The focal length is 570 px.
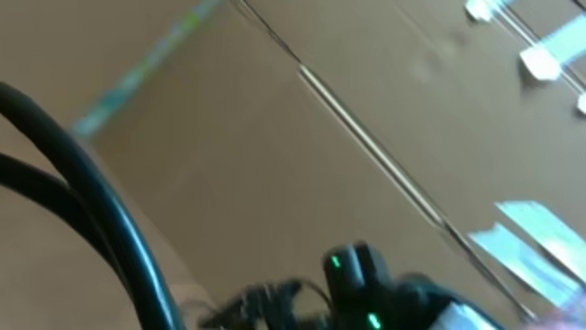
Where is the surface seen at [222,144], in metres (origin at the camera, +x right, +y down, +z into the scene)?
(-0.145, -0.042, 1.132)

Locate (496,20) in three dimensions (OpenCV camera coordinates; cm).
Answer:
(33.4, -24.3, 102.6)

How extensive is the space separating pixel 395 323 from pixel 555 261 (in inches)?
20.32

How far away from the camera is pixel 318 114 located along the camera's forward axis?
3.579 ft

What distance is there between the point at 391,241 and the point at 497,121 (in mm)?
275

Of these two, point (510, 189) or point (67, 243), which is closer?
point (67, 243)

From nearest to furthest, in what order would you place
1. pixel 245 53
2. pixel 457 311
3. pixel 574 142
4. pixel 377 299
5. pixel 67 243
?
pixel 457 311 → pixel 377 299 → pixel 67 243 → pixel 574 142 → pixel 245 53

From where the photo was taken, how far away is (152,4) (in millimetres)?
955

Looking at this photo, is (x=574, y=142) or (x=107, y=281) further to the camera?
(x=574, y=142)

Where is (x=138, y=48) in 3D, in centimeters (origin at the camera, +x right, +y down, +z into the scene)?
(-29.4, -22.2, 104.9)

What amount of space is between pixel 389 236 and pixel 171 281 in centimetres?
41.4

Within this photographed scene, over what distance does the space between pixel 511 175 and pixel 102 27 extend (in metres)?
0.732

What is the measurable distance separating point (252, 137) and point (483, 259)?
470 millimetres

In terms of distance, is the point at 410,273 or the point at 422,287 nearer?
the point at 422,287

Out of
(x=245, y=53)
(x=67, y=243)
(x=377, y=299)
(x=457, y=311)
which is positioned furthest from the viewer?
(x=245, y=53)

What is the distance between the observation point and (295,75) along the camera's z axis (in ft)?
3.604

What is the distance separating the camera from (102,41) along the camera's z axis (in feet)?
3.045

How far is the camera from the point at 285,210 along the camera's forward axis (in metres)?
1.110

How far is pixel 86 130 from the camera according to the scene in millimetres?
1179

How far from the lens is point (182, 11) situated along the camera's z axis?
1058 millimetres

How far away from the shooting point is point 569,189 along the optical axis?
101.6 centimetres

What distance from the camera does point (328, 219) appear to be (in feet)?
3.587

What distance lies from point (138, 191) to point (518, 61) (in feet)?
2.469
